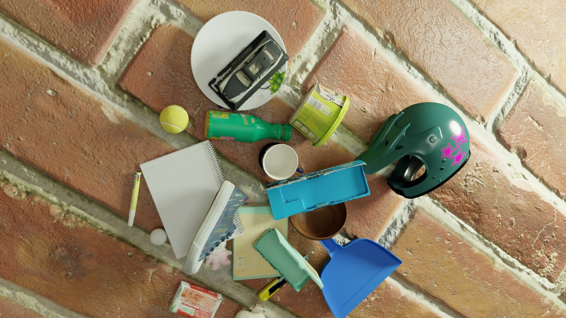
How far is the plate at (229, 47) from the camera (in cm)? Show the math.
Opposite edges: (239, 10), (239, 110)
Actual span across the line of sight ~ 23.9 cm
Span in the image = 110 - 10 = 100 px
Focal length ~ 410 px
Depth = focal length * actual span / span in the image = 410 * 23.9 / 100 = 98.0 cm
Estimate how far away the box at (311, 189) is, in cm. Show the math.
Opposite edges: (269, 203), (366, 177)
Actual span across the line of sight ~ 23.9 cm
Span in the image = sqrt((366 - 269)**2 + (203 - 177)**2) = 100 px
Depth = focal length * actual span / span in the image = 410 * 23.9 / 100 = 98.0 cm
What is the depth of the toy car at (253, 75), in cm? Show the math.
Opposite edges: (220, 98), (278, 43)
Actual span across the line of sight ~ 18.3 cm
Span in the image = sqrt((278 - 220)**2 + (98 - 43)**2) = 80 px
Depth = focal length * actual span / span in the image = 410 * 18.3 / 80 = 93.8 cm
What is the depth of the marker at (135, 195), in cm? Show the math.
Opposite edges: (138, 171), (129, 226)
Actual span across the line of sight ~ 13.2 cm
Span in the image = sqrt((138 - 129)**2 + (226 - 171)**2) = 56 px
Depth = focal length * actual span / span in the image = 410 * 13.2 / 56 = 96.6 cm
